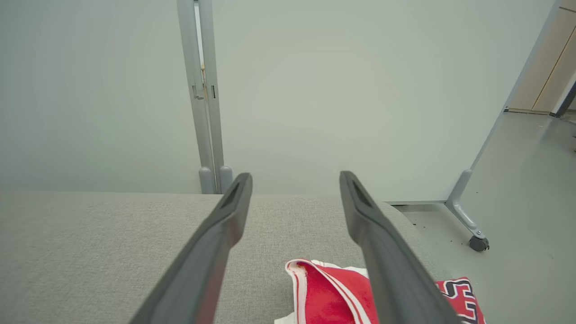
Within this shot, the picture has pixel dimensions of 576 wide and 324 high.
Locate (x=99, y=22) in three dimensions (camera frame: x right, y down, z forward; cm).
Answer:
(-39.3, -28.9, 44.0)

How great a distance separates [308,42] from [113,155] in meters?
0.614

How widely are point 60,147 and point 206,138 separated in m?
0.399

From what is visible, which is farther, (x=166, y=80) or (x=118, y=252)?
(x=166, y=80)

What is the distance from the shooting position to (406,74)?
587 millimetres

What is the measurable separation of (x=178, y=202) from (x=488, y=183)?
1656 mm

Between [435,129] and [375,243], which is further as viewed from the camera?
[435,129]

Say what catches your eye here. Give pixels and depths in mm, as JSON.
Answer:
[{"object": "garment", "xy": [328, 297], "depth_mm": 214}]

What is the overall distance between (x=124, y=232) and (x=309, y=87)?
0.496 m

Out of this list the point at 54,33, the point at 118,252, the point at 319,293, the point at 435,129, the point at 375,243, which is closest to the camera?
the point at 375,243

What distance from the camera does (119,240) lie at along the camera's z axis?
30.9 cm

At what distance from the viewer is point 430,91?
2.051ft

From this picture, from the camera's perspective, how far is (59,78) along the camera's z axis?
1.609ft

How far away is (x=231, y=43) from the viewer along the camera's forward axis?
1.649 ft

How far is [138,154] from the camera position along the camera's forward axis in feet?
2.052

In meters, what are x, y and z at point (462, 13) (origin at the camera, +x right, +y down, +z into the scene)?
(0.433, -0.364, 0.522)

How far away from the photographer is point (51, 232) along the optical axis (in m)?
0.308

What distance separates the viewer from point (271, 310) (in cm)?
24.6
